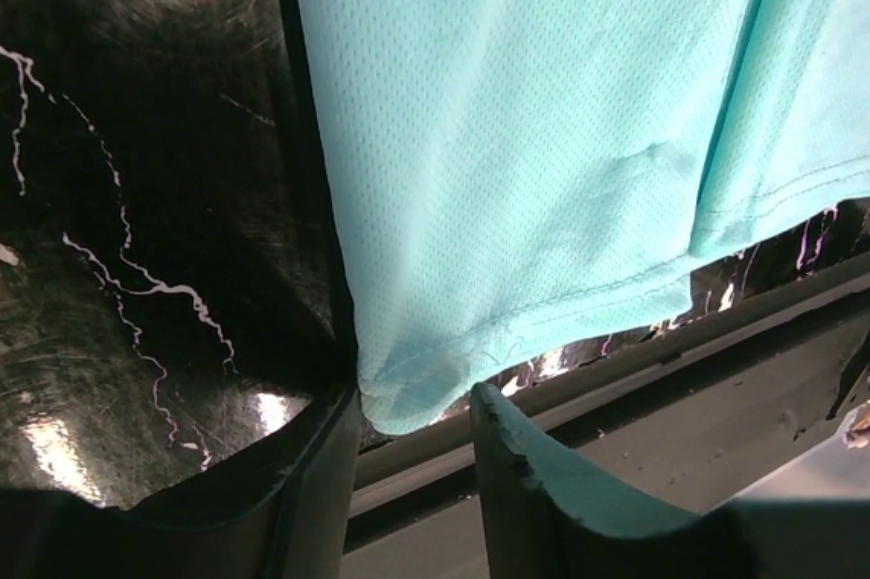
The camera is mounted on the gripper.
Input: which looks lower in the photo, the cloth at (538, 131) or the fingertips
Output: the fingertips
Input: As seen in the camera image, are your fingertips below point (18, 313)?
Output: yes
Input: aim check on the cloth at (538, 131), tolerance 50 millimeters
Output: no
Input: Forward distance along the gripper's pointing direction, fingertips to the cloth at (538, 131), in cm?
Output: 3.3 centimeters
